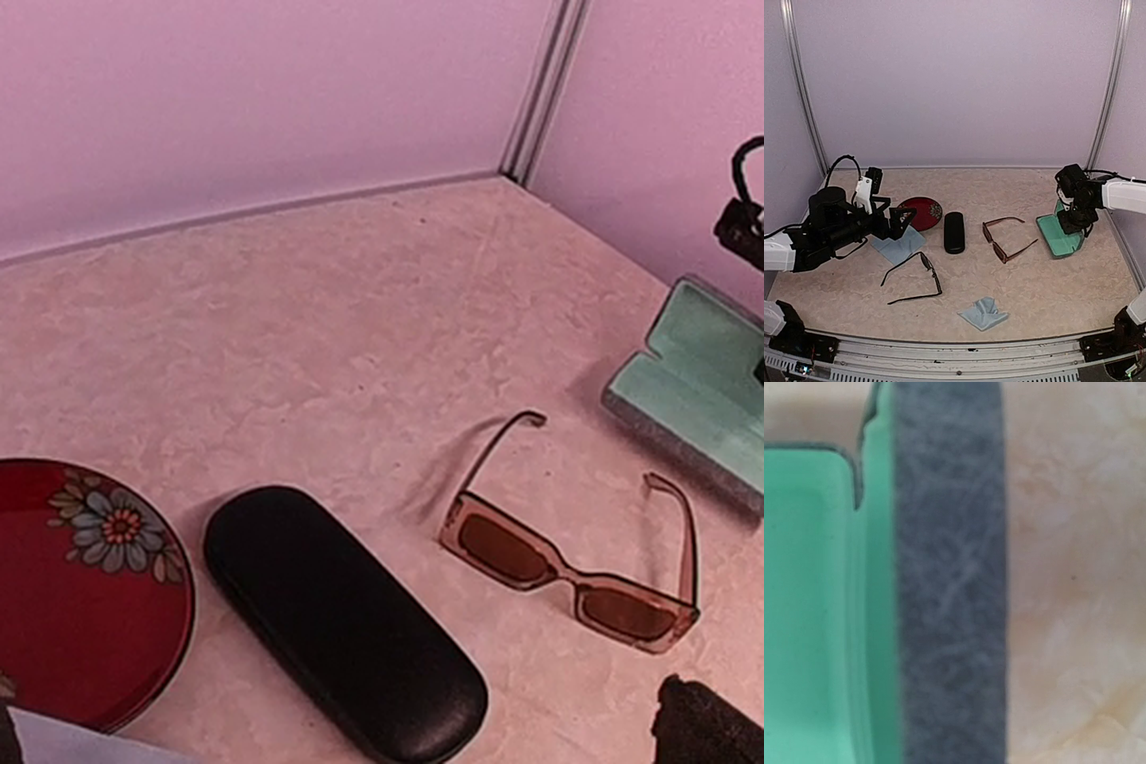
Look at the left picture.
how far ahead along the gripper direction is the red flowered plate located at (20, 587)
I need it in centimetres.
18.0 centimetres

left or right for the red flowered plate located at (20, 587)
left

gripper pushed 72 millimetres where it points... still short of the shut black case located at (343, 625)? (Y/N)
Y

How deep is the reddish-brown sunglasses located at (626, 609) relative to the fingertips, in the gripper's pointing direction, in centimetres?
20.4 centimetres

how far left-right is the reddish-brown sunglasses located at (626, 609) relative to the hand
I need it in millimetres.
156 millimetres to the right

